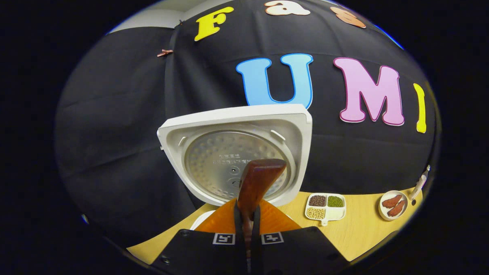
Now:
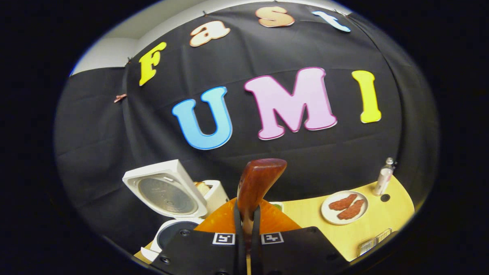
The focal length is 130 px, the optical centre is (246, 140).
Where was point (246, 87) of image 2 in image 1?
[335, 63]
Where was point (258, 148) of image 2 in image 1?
[334, 129]
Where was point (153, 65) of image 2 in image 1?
[217, 24]
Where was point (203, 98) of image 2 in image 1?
[283, 60]
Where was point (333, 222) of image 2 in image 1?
[385, 218]
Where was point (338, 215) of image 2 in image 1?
[388, 212]
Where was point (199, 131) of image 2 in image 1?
[269, 95]
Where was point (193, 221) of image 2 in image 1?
hidden
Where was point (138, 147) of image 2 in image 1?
[174, 106]
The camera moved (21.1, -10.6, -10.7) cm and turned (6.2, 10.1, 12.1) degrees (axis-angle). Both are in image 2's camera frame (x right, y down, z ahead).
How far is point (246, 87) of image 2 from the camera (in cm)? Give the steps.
In image 1: (335, 63)
Lens distortion: too large to triangulate
Depth by eye: about 53.4 cm
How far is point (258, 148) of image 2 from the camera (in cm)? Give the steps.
In image 1: (334, 129)
Lens distortion: too large to triangulate
Depth by eye: about 59.3 cm
